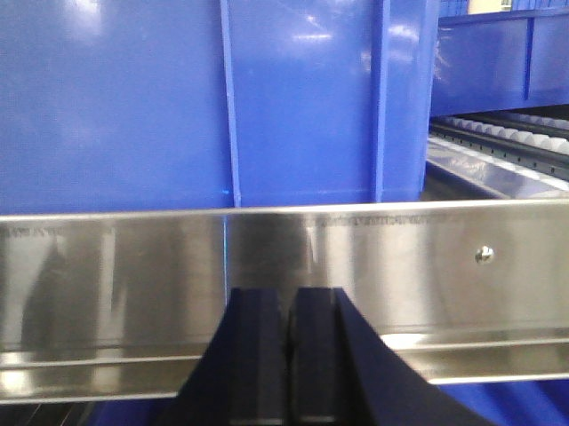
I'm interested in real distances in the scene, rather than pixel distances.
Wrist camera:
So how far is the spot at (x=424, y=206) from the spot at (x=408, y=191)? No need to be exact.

~20 millimetres

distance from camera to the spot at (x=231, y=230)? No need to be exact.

~213 millimetres

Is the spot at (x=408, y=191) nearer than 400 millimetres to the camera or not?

yes

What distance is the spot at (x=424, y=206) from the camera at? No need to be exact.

~211 millimetres

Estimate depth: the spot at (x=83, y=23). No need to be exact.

~195 millimetres

